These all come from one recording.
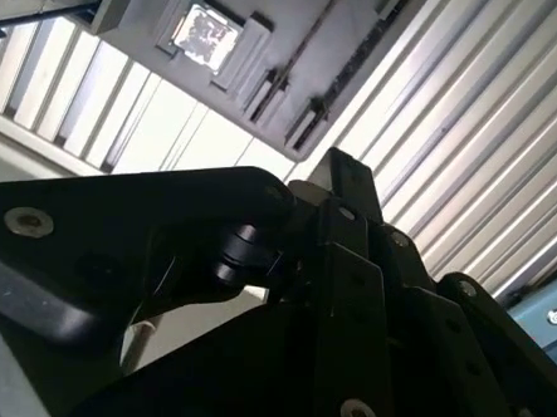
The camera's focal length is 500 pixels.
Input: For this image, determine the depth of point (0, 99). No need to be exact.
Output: 387 mm
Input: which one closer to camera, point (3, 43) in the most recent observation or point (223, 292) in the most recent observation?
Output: point (223, 292) in the most recent observation
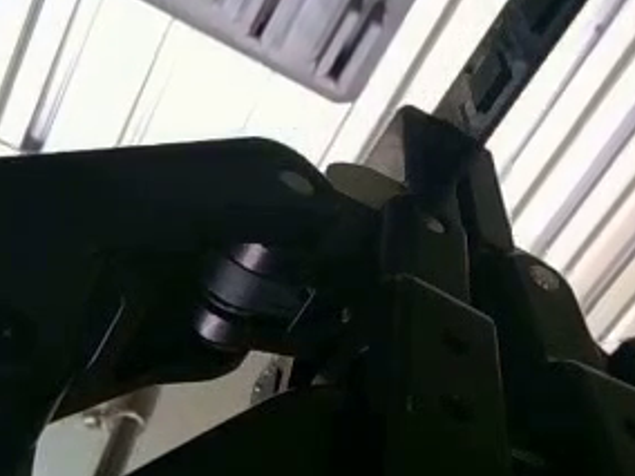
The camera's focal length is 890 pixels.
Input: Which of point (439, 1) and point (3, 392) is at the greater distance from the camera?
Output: point (439, 1)
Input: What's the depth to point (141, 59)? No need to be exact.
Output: 399 mm
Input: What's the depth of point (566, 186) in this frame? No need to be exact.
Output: 409 mm
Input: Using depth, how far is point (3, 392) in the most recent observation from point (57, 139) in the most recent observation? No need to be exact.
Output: 372 mm
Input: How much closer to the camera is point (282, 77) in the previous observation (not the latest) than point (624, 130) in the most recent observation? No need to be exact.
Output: 57 mm
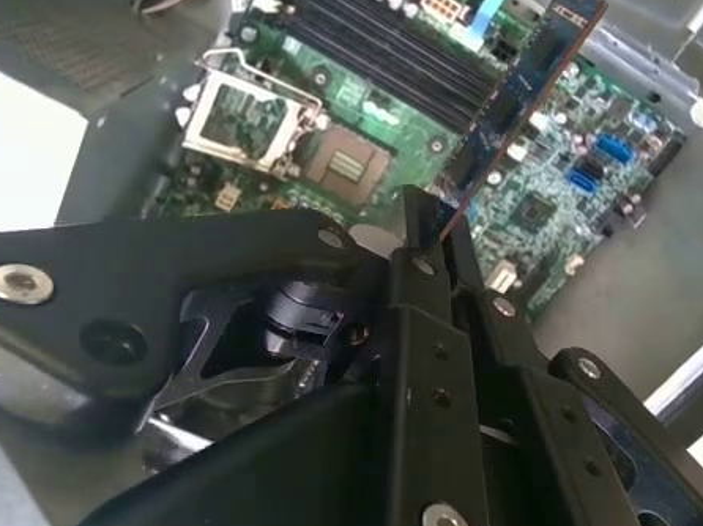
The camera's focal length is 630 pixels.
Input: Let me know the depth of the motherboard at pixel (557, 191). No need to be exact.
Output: 360 mm
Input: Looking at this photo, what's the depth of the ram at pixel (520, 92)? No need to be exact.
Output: 136 mm
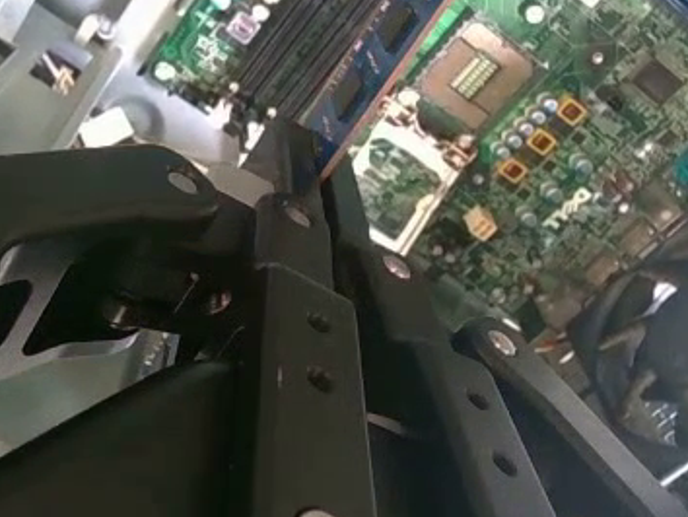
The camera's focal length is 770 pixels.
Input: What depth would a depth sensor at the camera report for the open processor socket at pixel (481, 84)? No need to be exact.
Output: 341 mm
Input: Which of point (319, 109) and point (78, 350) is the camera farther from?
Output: point (319, 109)
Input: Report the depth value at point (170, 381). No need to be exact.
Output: 83 mm
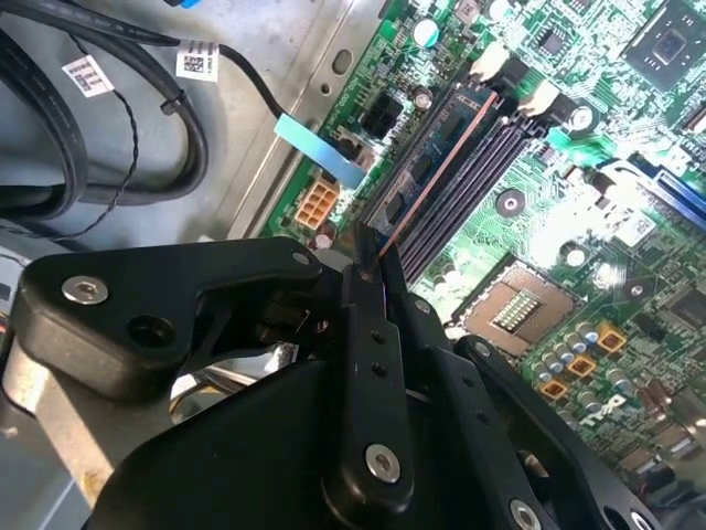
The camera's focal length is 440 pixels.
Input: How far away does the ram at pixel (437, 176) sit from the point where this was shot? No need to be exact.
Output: 164 mm
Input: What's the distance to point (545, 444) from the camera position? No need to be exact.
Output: 92 mm
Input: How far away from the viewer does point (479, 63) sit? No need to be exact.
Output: 137 mm
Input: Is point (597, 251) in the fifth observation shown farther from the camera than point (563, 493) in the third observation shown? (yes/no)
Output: yes
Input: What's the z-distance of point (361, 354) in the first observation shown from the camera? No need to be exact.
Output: 74 mm
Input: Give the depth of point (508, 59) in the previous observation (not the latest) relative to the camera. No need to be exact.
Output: 336 mm
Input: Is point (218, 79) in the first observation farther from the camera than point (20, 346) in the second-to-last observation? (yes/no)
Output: yes
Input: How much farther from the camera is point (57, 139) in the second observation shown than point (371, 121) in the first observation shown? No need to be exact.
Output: 59 mm
